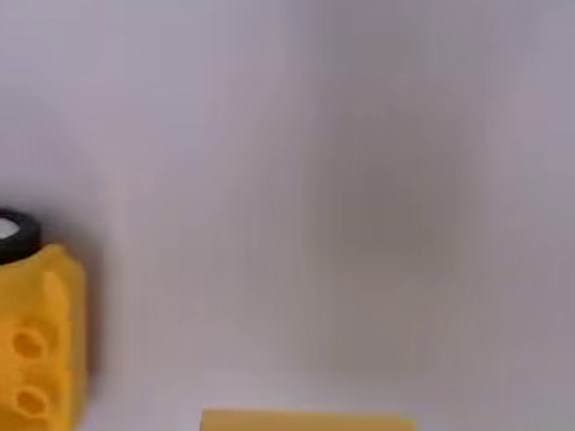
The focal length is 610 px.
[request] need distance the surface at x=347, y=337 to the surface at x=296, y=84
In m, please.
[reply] ~0.064 m
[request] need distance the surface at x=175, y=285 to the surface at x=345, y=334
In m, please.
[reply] ~0.045 m
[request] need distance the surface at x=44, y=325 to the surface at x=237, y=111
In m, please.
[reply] ~0.065 m
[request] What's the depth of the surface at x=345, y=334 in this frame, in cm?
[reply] ~15.3 cm
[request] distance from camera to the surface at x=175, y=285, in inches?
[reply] ~6.0 in
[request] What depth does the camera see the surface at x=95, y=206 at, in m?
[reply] ~0.149 m
